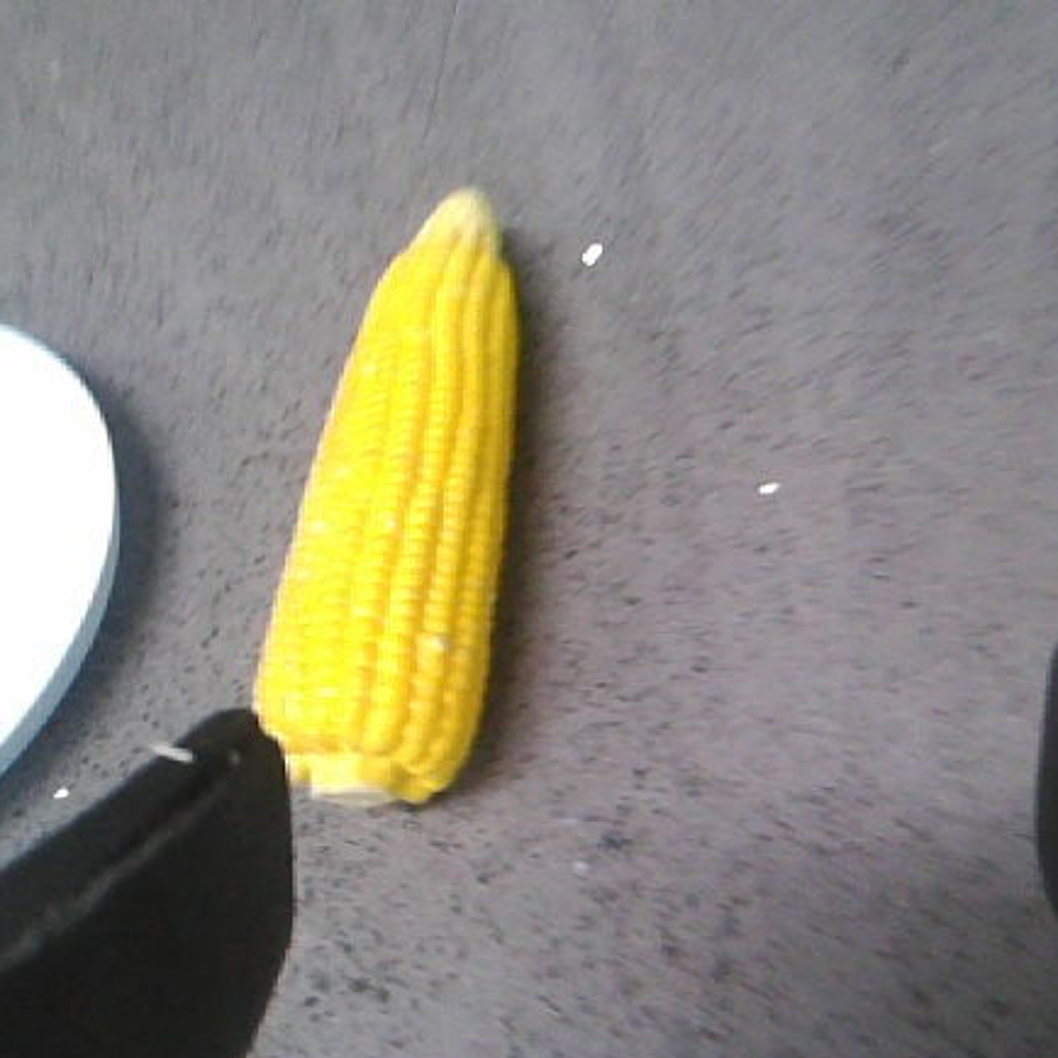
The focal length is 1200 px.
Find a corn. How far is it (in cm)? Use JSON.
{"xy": [371, 681], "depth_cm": 26.0}
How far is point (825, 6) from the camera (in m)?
0.442
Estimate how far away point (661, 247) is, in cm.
38.3
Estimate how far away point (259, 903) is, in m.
0.107
